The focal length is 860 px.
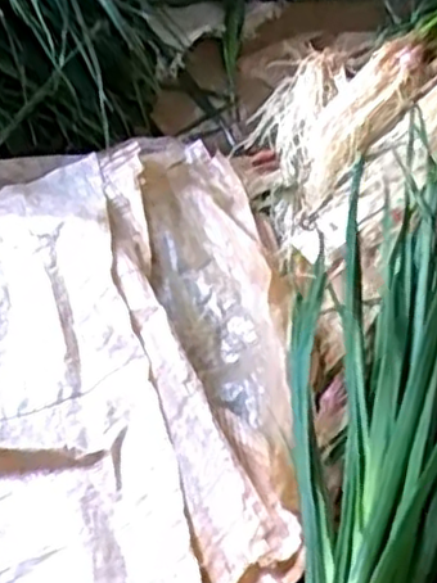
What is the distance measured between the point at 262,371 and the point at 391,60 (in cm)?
30.4

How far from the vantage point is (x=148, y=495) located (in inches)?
24.62

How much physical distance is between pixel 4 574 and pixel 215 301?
11.66 inches

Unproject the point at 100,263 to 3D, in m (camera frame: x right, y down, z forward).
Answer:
(-0.107, -0.024, 0.773)

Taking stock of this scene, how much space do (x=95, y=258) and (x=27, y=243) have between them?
0.090 m

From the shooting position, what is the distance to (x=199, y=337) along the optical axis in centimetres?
73.1

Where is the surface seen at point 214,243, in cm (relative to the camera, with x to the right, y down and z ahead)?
(-0.5, -4.5, 82.0)

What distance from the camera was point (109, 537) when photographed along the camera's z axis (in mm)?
623

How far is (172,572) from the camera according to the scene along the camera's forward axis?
572mm

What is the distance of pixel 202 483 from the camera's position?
0.590m

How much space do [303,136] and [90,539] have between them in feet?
1.361

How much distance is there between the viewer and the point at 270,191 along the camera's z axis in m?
0.913

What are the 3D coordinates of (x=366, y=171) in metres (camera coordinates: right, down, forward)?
(0.117, -0.094, 0.697)

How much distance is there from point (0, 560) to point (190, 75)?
2.318ft

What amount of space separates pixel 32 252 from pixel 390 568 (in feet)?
1.757

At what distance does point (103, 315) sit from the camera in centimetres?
74.2

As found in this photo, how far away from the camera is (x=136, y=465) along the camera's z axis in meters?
0.645

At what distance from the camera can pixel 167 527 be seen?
23.56 inches
